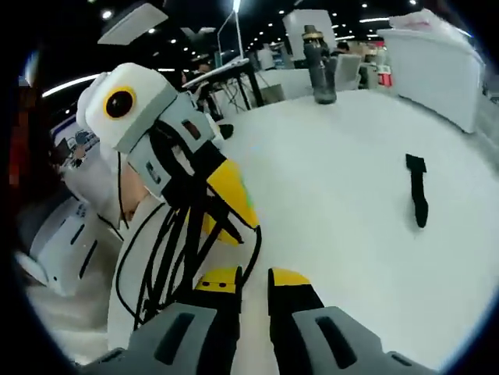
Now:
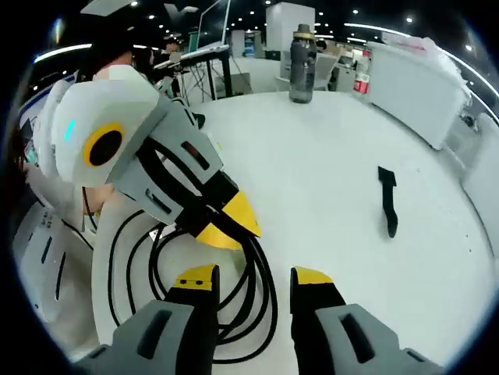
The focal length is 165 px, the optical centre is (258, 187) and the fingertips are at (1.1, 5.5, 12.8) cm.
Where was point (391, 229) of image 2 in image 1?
[420, 218]
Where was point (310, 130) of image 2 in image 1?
[334, 127]
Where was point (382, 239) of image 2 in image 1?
[410, 229]
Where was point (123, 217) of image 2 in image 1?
[149, 211]
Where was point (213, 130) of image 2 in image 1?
[240, 138]
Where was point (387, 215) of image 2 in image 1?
[415, 203]
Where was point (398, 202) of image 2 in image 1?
[429, 190]
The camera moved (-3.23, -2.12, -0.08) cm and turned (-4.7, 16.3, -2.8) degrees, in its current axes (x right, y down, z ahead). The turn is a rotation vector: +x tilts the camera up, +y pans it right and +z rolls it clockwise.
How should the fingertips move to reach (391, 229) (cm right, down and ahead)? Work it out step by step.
Same point in image 1: (420, 218)
Lens distortion: too large to triangulate
Depth by eye: about 13.6 cm
Right of the camera: about 14.8 cm
Down from the camera: about 4.6 cm
Offset = (right, down, depth) - fingertips = (14.8, 4.6, 13.6) - (1.1, 5.5, 12.8) = (13.7, -0.9, 0.8) cm
If I closed now, would that point be between the fingertips? no
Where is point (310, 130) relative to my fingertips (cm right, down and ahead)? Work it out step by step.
Same point in image 1: (334, 127)
Lens distortion: too large to triangulate
Depth by eye: about 29.5 cm
Right of the camera: about 10.1 cm
Down from the camera: about -11.0 cm
Offset = (right, down, depth) - fingertips = (10.1, -11.0, 29.5) - (1.1, 5.5, 12.8) = (9.0, -16.5, 16.7) cm
If I closed now, would that point be between the fingertips? no
